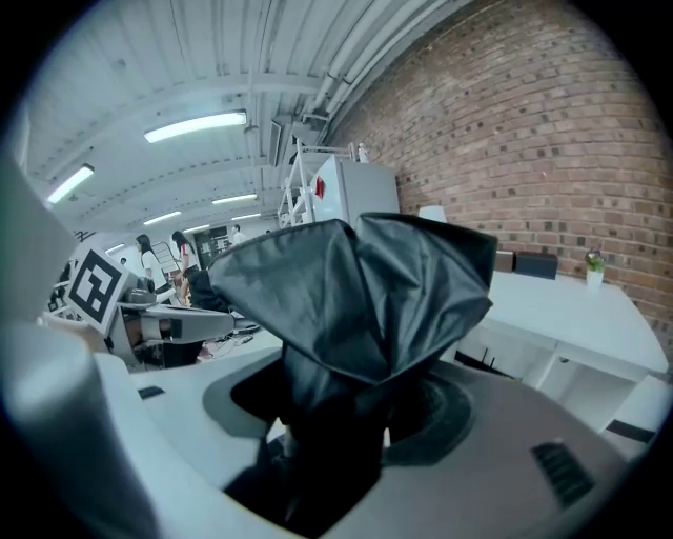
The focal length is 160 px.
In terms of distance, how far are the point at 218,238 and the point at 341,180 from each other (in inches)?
214.54

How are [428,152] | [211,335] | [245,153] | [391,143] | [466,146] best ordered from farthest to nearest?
[245,153], [391,143], [428,152], [466,146], [211,335]

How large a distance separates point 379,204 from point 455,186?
1.788 ft

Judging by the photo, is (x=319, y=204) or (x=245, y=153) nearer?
(x=319, y=204)

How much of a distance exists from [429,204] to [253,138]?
300.2 centimetres

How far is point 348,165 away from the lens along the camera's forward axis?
0.958 metres

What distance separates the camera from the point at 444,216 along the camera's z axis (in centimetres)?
84.5

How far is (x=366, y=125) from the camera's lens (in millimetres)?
1337

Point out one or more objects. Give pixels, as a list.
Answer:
- black folded umbrella (363, 306)

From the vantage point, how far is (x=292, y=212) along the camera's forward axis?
2144 millimetres

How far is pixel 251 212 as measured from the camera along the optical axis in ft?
14.574

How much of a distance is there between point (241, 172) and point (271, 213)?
1.731 meters

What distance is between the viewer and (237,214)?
13.920ft

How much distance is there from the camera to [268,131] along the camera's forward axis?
78.93 inches

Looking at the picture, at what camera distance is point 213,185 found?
126.54 inches

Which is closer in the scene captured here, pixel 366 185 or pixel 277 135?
pixel 366 185

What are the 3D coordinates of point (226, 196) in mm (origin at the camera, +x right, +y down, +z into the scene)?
(-3413, -2269, 3988)

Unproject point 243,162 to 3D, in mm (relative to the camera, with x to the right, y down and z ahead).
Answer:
(-1975, -2244, 2626)
